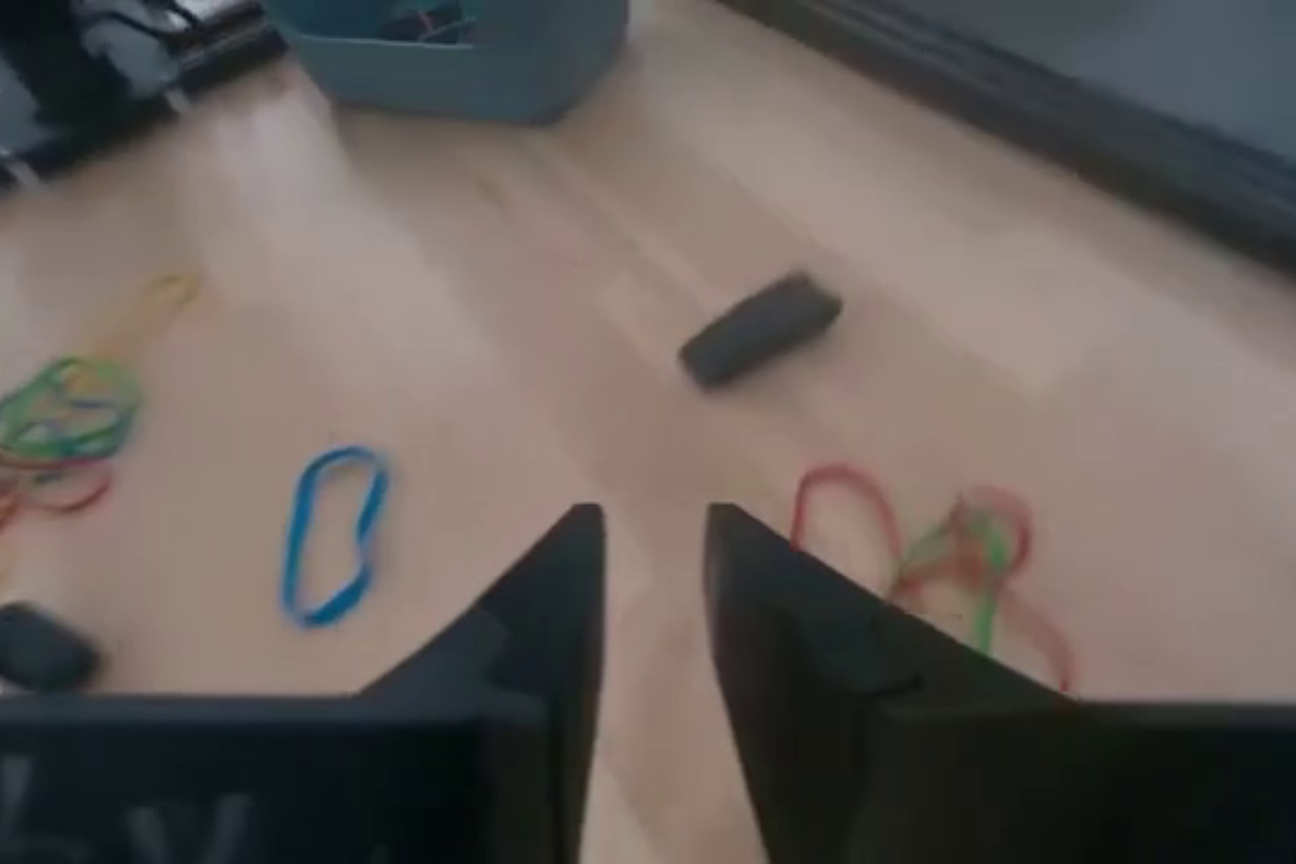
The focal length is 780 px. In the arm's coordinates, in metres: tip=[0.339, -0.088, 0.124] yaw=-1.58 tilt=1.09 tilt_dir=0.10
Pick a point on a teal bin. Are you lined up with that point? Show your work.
Teal bin: pixel (534, 56)
Spot straight below the gripper: (722, 820)
Gap right in the picture: about -0.047 m
Gap up in the picture: about 0.338 m
Picture right, in the arm's axes = (cos(yaw), sin(yaw)) = (cos(-1.58), sin(-1.58)) = (-0.009, -1.000)
Picture up, in the arm's axes = (-sin(yaw), cos(yaw)) = (1.000, -0.009)
Move = gap right * picture right + gap up * picture up = -0.047 * (-0.009, -1.000) + 0.338 * (1.000, -0.009) = (0.338, 0.044) m
New position = tip + move = (0.339, -0.088) + (0.338, 0.044) = (0.677, -0.044) m
Distance to move = sqrt(0.338^2 + 0.044^2) = 0.341 m
Lined up (within 0.02 m)? 0.341 >= 0.02, so no
